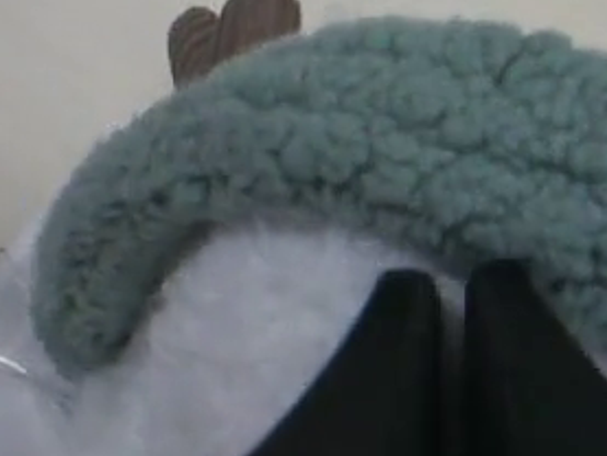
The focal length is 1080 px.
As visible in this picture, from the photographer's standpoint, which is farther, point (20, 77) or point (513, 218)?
point (20, 77)

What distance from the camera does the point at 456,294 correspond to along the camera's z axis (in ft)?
0.406

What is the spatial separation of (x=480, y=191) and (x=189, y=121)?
1.75 inches

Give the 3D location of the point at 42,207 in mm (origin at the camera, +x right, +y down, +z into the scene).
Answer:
(-80, -7, 346)

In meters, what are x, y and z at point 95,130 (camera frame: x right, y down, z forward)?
(-0.066, -0.031, 0.350)

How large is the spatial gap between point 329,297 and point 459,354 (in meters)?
0.018

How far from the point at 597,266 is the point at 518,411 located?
33 millimetres

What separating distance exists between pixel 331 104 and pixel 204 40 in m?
0.106

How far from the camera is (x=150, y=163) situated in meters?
0.152

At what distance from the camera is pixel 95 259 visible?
0.169 m

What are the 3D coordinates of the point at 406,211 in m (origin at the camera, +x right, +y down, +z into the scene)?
(0.012, -0.002, 0.124)

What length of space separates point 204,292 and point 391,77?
43 millimetres

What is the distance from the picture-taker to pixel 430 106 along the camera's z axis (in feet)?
0.398

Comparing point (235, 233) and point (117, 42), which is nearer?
point (235, 233)

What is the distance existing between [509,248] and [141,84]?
250 millimetres

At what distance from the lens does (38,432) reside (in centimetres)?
32.6

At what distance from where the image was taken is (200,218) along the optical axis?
0.480 feet

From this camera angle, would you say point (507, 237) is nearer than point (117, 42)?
Yes

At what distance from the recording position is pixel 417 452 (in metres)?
0.088

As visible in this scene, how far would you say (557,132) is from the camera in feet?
0.382

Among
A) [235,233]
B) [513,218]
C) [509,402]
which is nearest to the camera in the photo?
[509,402]

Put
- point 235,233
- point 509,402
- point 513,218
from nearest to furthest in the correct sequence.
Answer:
point 509,402 → point 513,218 → point 235,233

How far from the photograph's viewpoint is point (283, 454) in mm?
81
